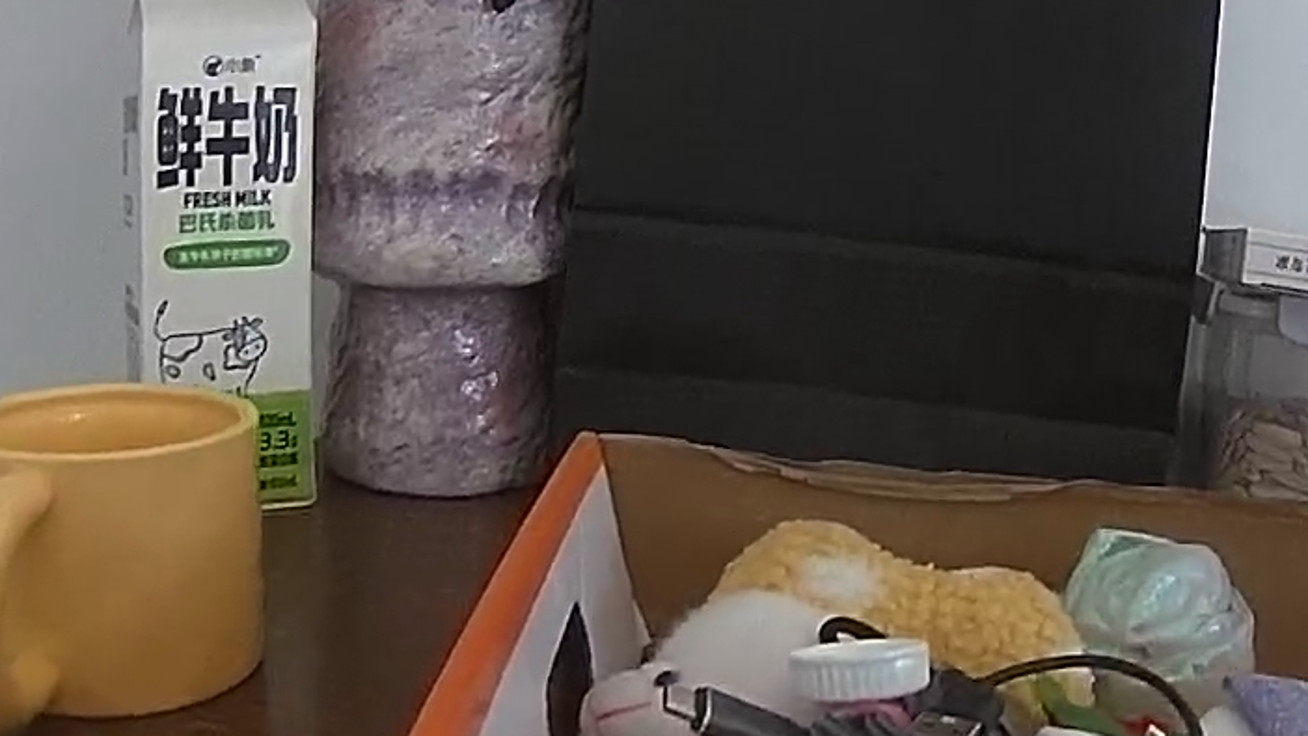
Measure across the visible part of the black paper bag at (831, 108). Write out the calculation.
True span ≈ 25.0 cm
Edges: (587, 84), (1206, 145)
Apparent span = √((1206 − 587)² + (145 − 84)²) = 622 px
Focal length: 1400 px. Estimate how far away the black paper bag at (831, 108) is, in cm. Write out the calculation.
Depth = focal length × true span / apparent span = 1400 × 25.0 / 622 = 56.3 cm
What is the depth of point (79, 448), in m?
0.402
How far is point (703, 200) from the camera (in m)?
0.553
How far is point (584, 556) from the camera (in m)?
0.356
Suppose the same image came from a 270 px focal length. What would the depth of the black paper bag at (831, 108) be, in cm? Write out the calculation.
Depth = focal length × true span / apparent span = 270 × 25.0 / 622 = 10.9 cm
